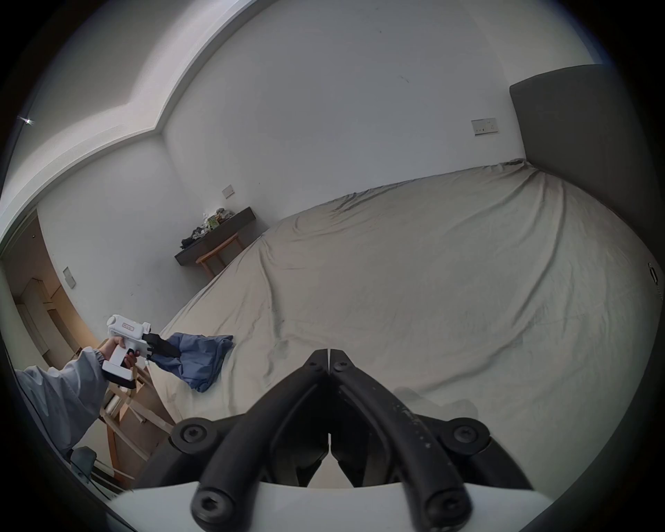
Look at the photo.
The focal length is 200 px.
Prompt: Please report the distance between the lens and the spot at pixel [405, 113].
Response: approximately 90.2cm

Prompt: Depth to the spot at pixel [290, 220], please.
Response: approximately 146.4cm

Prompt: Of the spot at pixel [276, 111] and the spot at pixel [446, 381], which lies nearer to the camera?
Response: the spot at pixel [446, 381]

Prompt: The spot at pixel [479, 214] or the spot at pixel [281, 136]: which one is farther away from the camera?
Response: the spot at pixel [281, 136]

